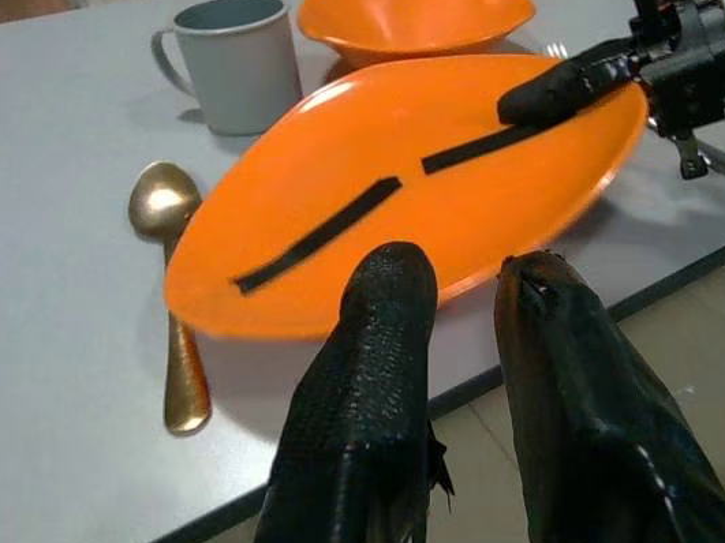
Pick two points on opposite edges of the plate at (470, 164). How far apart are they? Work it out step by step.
Physical span ≈ 22.0 cm
Endpoints: (175, 253), (644, 113)
Span in pixels = √((644 - 175)² + (253 - 113)²) = 489 px
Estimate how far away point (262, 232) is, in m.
0.28
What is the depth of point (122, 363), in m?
0.25
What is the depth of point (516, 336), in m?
0.08
